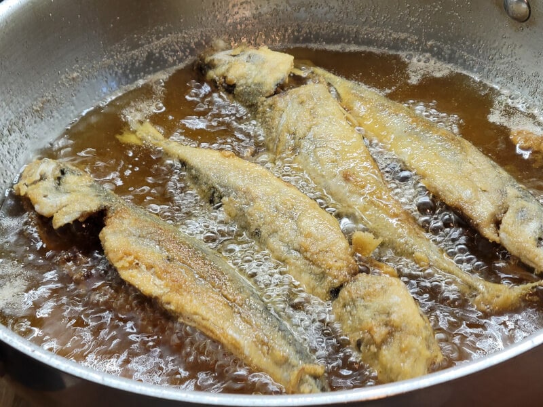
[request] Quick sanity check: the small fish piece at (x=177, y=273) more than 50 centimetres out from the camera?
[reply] No
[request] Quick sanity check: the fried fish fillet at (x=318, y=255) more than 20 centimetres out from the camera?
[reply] Yes
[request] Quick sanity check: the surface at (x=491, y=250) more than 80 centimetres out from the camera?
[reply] No
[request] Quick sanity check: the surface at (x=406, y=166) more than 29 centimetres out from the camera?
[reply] Yes
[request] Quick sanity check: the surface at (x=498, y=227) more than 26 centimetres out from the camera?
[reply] Yes
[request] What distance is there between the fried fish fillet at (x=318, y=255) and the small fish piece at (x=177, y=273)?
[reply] roughly 6.4 centimetres
